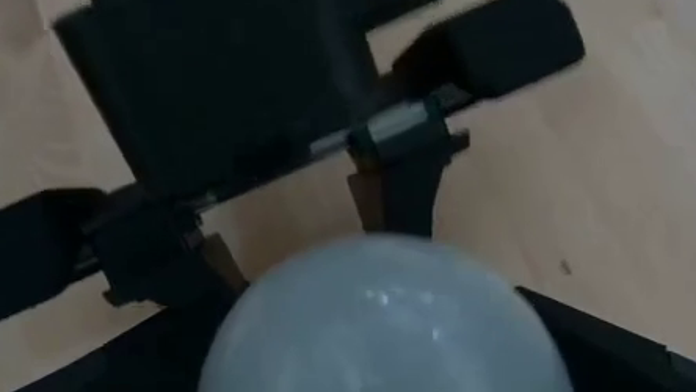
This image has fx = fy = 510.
(1) Measured from the camera, is the spot at pixel (323, 192) farther than the spot at pixel (561, 375)?
Solution: Yes
(2) Measured from the camera, is the spot at pixel (469, 50) farther than the spot at pixel (626, 68)?
Solution: No
(3) Measured from the camera, is the spot at pixel (287, 341) farther than the spot at pixel (29, 50)?
Solution: No
(4) dist the spot at pixel (469, 50) to the spot at pixel (29, 50)? Roughly is fine.
Solution: 0.23 m
